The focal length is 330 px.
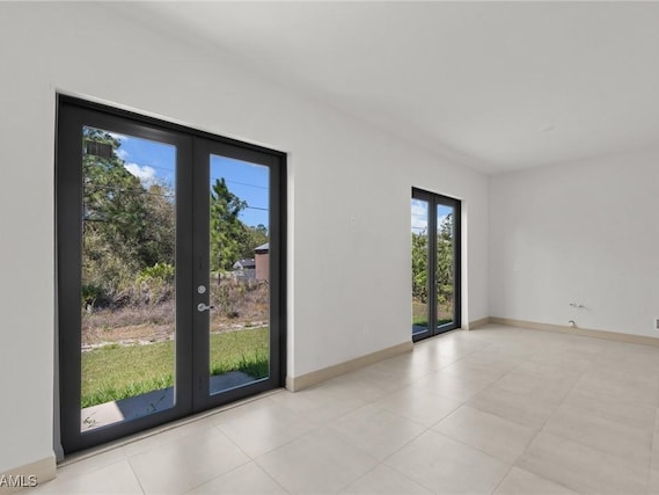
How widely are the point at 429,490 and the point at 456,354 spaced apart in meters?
2.85

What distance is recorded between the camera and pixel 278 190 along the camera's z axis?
3.33 metres

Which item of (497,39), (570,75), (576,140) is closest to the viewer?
(497,39)

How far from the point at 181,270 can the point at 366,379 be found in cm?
221

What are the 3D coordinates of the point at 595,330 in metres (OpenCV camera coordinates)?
(4.34, 1.36, 5.37)

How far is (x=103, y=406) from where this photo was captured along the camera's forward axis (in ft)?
7.71

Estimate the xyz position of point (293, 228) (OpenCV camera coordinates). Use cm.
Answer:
(-36, -18, 326)

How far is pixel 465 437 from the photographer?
2.40 meters

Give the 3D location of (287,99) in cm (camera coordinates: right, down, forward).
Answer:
(-41, -146, 323)

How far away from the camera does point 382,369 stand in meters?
3.86

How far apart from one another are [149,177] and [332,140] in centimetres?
193

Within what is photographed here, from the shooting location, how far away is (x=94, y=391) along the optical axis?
230cm

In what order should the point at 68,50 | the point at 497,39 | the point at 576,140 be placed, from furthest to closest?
1. the point at 576,140
2. the point at 497,39
3. the point at 68,50

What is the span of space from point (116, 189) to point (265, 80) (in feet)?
5.36

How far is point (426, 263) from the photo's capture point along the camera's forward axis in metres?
5.38

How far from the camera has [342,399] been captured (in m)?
3.04

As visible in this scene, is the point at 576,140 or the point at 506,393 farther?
the point at 576,140

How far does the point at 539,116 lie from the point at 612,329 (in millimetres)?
3769

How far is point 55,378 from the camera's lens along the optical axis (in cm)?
209

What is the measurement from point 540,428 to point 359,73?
3.27 metres

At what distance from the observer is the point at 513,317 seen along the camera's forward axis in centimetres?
624

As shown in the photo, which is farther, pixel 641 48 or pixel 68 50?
pixel 641 48

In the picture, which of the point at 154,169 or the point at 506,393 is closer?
the point at 154,169
